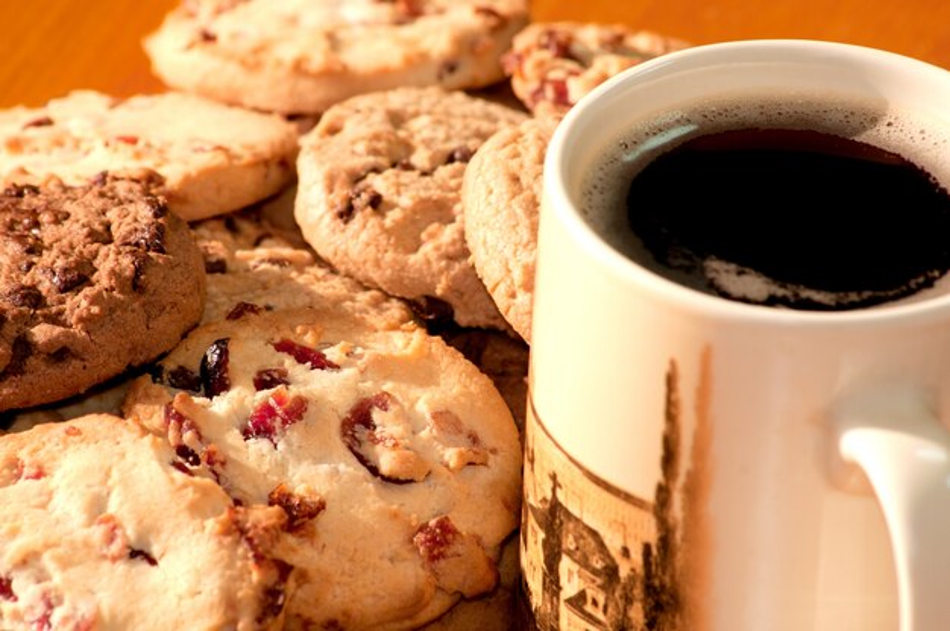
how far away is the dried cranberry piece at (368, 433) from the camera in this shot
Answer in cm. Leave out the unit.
37.9
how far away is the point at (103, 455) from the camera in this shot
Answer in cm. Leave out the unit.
36.3
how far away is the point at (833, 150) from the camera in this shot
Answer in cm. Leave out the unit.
35.2
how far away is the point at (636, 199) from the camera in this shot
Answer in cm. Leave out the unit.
34.1
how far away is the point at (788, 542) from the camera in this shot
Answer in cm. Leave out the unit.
31.6
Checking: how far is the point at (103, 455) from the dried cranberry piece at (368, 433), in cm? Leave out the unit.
5.0
